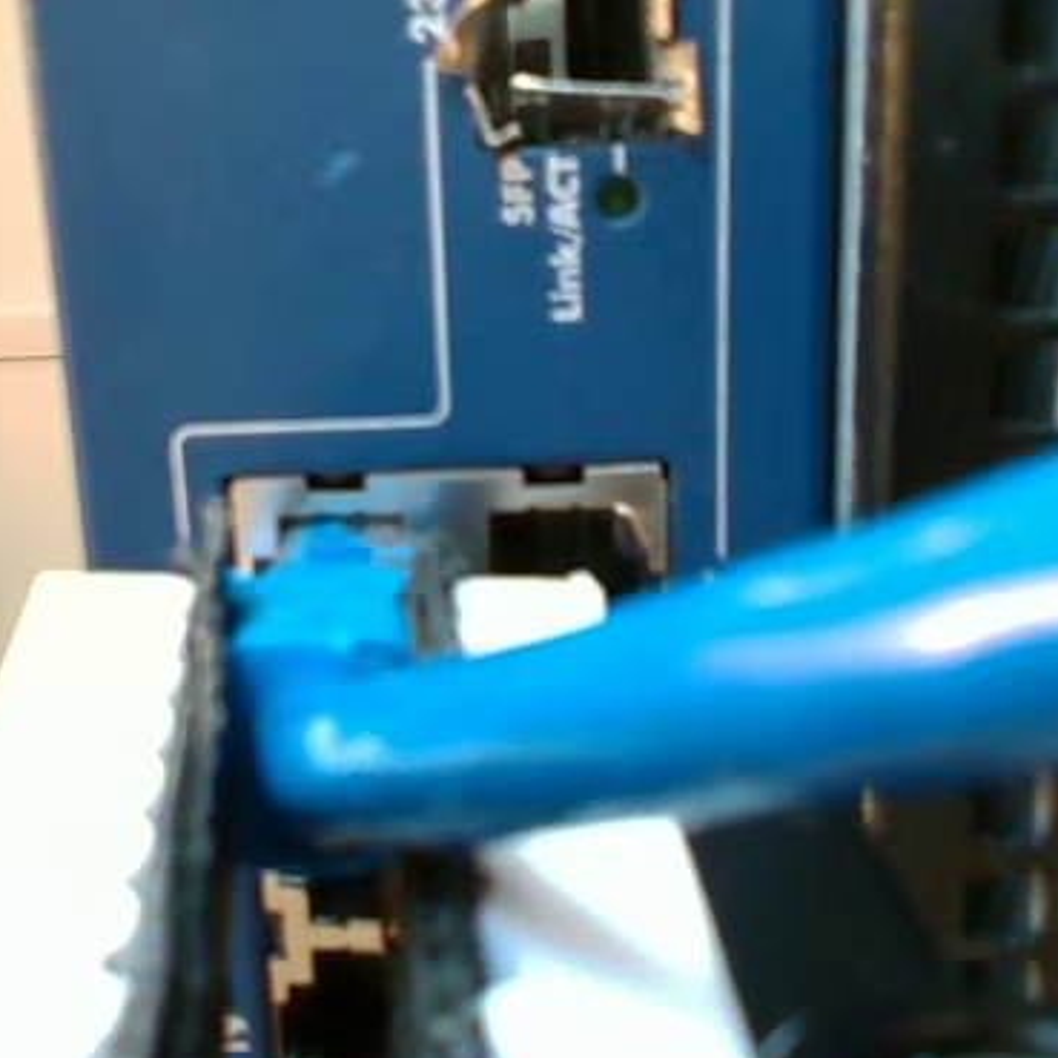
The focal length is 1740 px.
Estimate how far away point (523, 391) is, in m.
0.10
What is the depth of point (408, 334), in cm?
9.9
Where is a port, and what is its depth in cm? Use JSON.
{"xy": [566, 44], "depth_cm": 9.2}
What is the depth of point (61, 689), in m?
0.09
